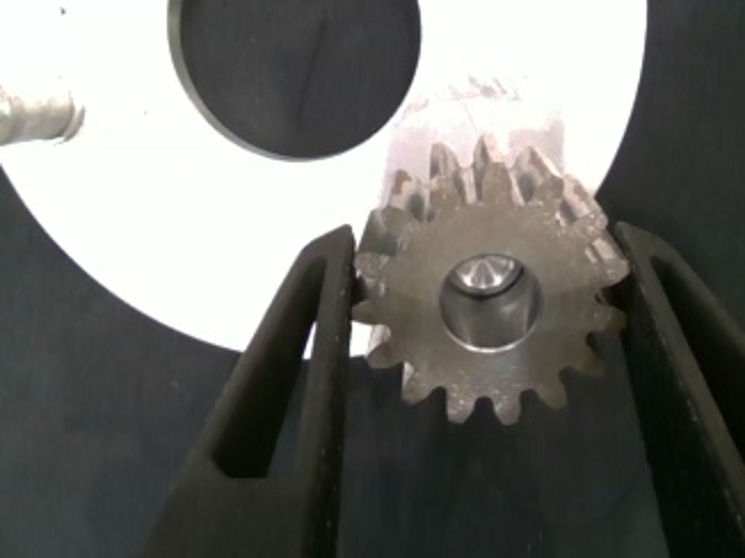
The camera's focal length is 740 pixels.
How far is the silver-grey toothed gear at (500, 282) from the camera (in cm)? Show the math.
True size ≈ 3.6 cm
Opposite edges: (359, 276), (605, 287)
Size in the image = √((605 − 359)² + (287 − 276)²) = 246 px
Distance = focal length × true size / size in the image = 740 × 3.6 / 246 = 10.8 cm
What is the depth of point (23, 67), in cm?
14.9
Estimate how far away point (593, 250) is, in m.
0.107
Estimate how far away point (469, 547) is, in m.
0.187
